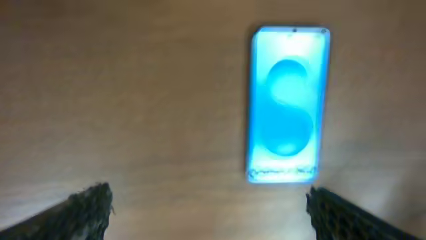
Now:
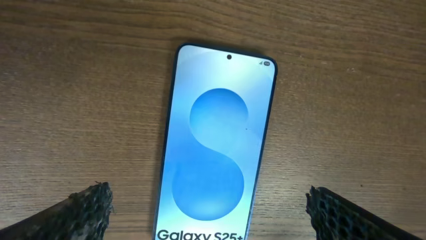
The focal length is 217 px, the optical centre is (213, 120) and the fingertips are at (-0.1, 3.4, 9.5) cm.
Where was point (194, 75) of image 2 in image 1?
[268, 50]
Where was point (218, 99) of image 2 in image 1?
[285, 68]
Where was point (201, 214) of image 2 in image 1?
[282, 150]
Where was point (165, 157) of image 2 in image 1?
[251, 114]
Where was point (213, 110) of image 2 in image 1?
[282, 77]
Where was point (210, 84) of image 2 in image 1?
[279, 57]
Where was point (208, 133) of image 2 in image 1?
[280, 94]
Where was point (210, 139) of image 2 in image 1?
[282, 98]
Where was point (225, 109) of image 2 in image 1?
[291, 74]
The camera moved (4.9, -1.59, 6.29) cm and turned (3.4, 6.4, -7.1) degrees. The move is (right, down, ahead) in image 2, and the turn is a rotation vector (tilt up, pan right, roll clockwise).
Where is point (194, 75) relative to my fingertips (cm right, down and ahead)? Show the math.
Match in image 1: (268, 50)
Lens distortion: small
Without the rotation = (268, 50) rotated by (-3.4, -6.4, 7.1) degrees = (249, 71)
Disparity in x = 249 − 194 = 55 px
Pixels from centre = 249 − 213 = 36 px
Depth = (focal length × move right − pixels from centre × move ahead) / disparity = (217 × 4.9 − 36 × 6.29) / 55 = (1063.3 − 226.44) / 55 = 836.86 / 55 = 15.2 cm
Right of the camera = (x − centre x) × depth / focal length = (194 − 213) × 15.2 / 217 = -1.3 cm
Down from the camera = (y − centre y) × depth / focal length = (75 − 120) × 15.2 / 217 = -3.2 cm
Offset = (right, down, depth) − fingertips = (-1.3, -3.2, 15.2) − (-0.1, 3.4, 9.5) = (-1.2, -6.6, 5.7) cm
Between the fingers? no
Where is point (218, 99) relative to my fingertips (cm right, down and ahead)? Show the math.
Match in image 1: (285, 68)
Lens distortion: small
Without the rotation = (285, 68) rotated by (-3.4, -6.4, 7.1) degrees = (263, 90)
Disparity in x = 263 − 218 = 45 px
Pixels from centre = 263 − 213 = 50 px
Depth = (focal length × move right − pixels from centre × move ahead) / disparity = (217 × 4.9 − 50 × 6.29) / 45 = (1063.3 − 314.5) / 45 = 748.8 / 45 = 16.6 cm
Right of the camera = (x − centre x) × depth / focal length = (218 − 213) × 16.6 / 217 = 0.4 cm
Down from the camera = (y − centre y) × depth / focal length = (99 − 120) × 16.6 / 217 = -1.6 cm
Offset = (right, down, depth) − fingertips = (0.4, -1.6, 16.6) − (-0.1, 3.4, 9.5) = (0.5, -5.0, 7.1) cm
Between the fingers? no
